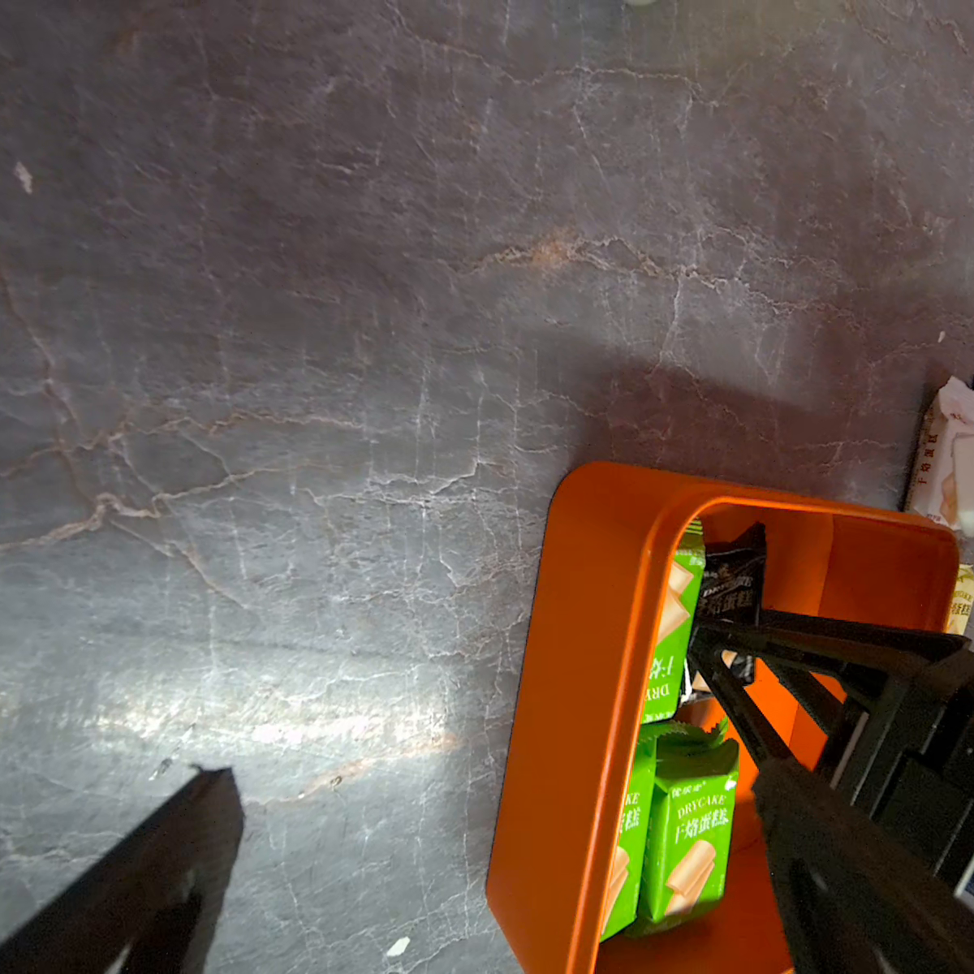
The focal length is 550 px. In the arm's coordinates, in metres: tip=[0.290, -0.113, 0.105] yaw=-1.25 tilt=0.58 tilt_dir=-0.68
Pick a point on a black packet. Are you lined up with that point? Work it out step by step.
Black packet: pixel (735, 559)
Spot straight below the gripper: (357, 603)
Offset right in the picture ~ 0.147 m
Offset up in the picture ~ -0.001 m
Picture right, in the arm's axes = (cos(yaw), sin(yaw)) = (cos(-1.25), sin(-1.25)) = (0.315, -0.949)
Picture up, in the arm's axes = (-sin(yaw), cos(yaw)) = (0.949, 0.315)
Move = offset right * picture right + offset up * picture up = 0.147 * (0.315, -0.949) + (-0.001) * (0.949, 0.315) = (0.045, -0.140) m
Goal = tip + move = (0.290, -0.113) + (0.045, -0.140) = (0.335, -0.253) m
Length of the move = sqrt(0.045**2 + (-0.140)**2) = 0.147 m
Lined up (within 0.02 m)? 0.147 >= 0.02, so no
